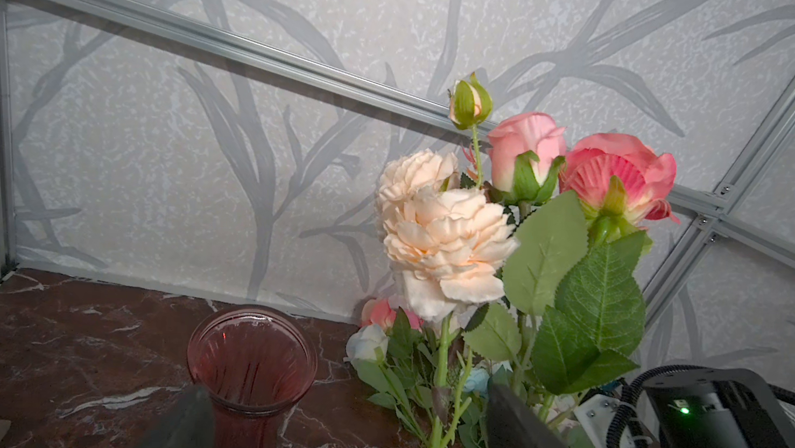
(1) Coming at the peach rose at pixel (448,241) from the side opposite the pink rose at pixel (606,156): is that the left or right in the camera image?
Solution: Left
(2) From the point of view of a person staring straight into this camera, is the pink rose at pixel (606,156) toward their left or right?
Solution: Left
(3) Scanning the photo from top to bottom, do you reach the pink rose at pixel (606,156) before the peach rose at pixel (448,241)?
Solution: Yes
